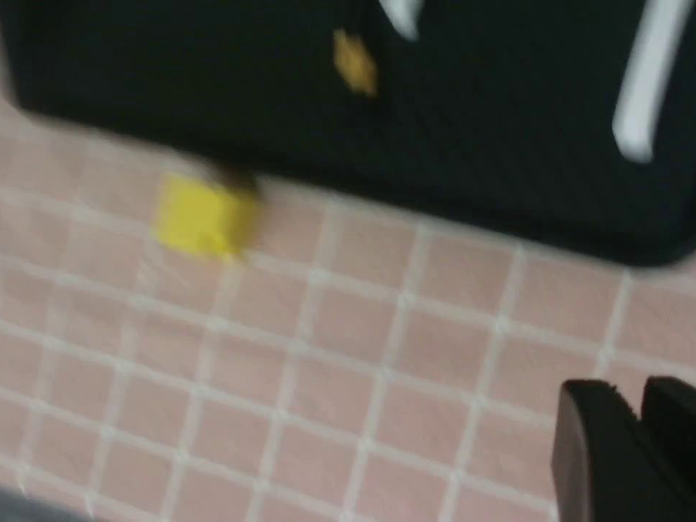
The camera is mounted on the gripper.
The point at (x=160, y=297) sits 369 millimeters from the camera.
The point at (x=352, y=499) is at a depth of 339 millimeters.
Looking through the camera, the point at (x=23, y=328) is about 400 millimeters away.
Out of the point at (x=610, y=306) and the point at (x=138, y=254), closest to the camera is the point at (x=610, y=306).
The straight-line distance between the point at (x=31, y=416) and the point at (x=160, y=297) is 118 millimeters.
